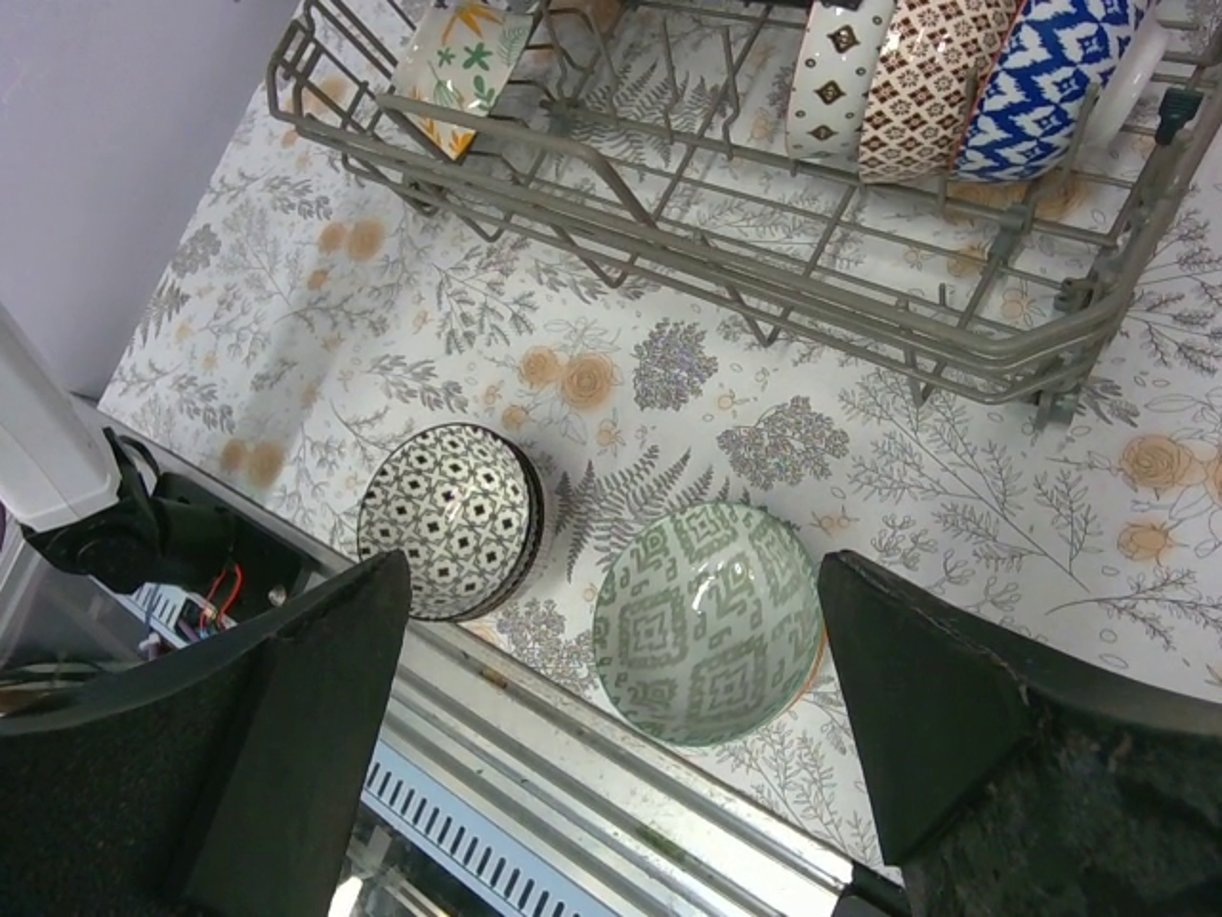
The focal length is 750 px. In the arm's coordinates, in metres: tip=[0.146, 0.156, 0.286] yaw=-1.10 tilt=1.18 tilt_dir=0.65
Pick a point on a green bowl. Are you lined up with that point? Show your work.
Green bowl: at (707, 612)
Going straight down, the gripper lands at: (834, 629)
Offset right in the image: about -0.063 m
Offset up in the image: about 0.009 m
Image right, in the arm's axes = (cos(yaw), sin(yaw)) = (cos(-1.10), sin(-1.10)) = (0.454, -0.891)
Image up, in the arm's axes = (-sin(yaw), cos(yaw)) = (0.891, 0.454)
Move = offset right * image right + offset up * image up = -0.063 * (0.454, -0.891) + 0.009 * (0.891, 0.454) = (-0.021, 0.060) m
Target = tip + move = (0.146, 0.156) + (-0.021, 0.060) = (0.125, 0.216) m
Distance to move = sqrt((-0.021)^2 + 0.060^2) = 0.064 m
Lined up (within 0.02 m)? 0.064 >= 0.02, so no
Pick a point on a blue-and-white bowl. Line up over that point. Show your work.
Blue-and-white bowl: at (1066, 42)
Going straight down, the gripper lands at: (834, 629)
Offset right in the image: about 0.127 m
Offset up in the image: about 0.216 m
Image right, in the arm's axes = (cos(yaw), sin(yaw)) = (cos(-1.10), sin(-1.10)) = (0.454, -0.891)
Image up, in the arm's axes = (-sin(yaw), cos(yaw)) = (0.891, 0.454)
Move = offset right * image right + offset up * image up = 0.127 * (0.454, -0.891) + 0.216 * (0.891, 0.454) = (0.250, -0.015) m
Target = tip + move = (0.146, 0.156) + (0.250, -0.015) = (0.396, 0.141) m
Distance to move = sqrt(0.250^2 + (-0.015)^2) = 0.250 m
Lined up to begin with (within 0.02 m)? 0.250 >= 0.02, so no
